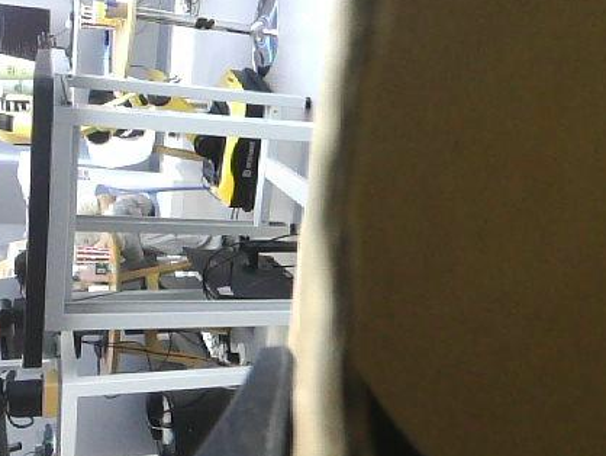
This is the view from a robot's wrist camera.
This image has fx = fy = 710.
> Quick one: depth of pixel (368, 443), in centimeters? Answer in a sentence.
The camera is separated from pixel (368, 443) by 8.6 cm.
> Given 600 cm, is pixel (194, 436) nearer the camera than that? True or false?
true
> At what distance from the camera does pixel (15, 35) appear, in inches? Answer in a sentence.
From the lens, pixel (15, 35) is about 195.0 in away.
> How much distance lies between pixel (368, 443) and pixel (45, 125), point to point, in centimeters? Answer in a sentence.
A straight line from pixel (368, 443) to pixel (45, 125) would be 248.2 cm long.
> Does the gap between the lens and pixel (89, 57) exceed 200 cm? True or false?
true
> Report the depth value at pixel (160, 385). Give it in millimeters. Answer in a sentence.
The z-distance from the camera to pixel (160, 385) is 2745 mm.
